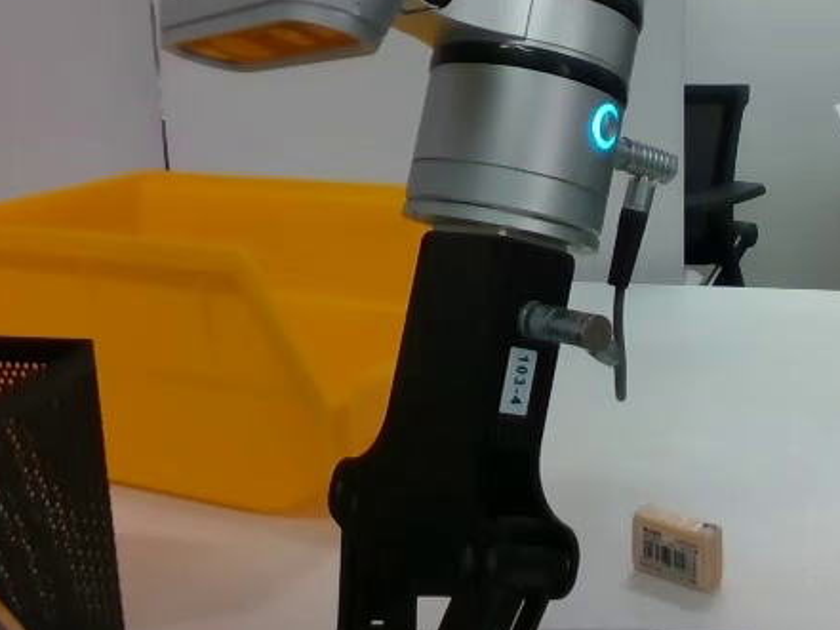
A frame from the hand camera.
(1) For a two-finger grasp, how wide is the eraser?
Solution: About 3.3 centimetres, judging by the image.
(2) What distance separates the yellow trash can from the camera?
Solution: Roughly 45.8 centimetres.
